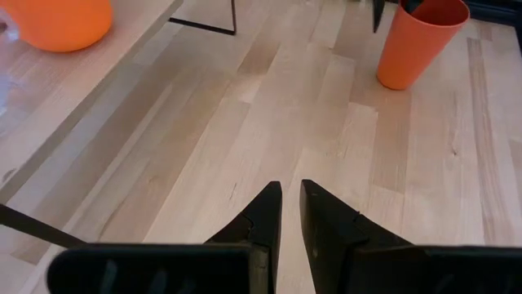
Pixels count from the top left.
Input: Give me the side offset to the red cup near [420, 41], measured from the fingertips. Reply in plain English.
Output: I'd say 19.0 cm to the right.
Input: What advance is still needed to bring the fingertips level with the red cup near [420, 41]? Reply in plain English.
Output: About 26.6 cm, forward only.
Input: The red cup near [420, 41]: how far above or below the gripper axis, as the wrist camera sees it? Reply in plain English.
Output: Shift 7.2 cm up to line up.
